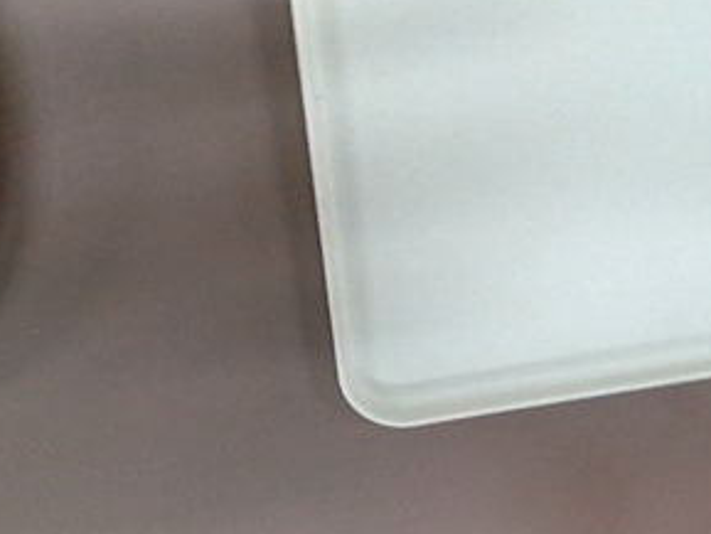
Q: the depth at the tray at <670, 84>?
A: About 42.8 cm from the camera.
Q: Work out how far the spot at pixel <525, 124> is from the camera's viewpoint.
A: Estimated at 42.4 cm.
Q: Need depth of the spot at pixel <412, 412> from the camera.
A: The spot at pixel <412, 412> sits about 46.8 cm away.
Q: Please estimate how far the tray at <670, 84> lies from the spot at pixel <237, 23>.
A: Approximately 18.5 cm.
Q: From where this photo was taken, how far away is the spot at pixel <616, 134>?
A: It's roughly 43.3 cm from the lens.
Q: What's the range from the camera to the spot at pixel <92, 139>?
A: Close to 39.9 cm.
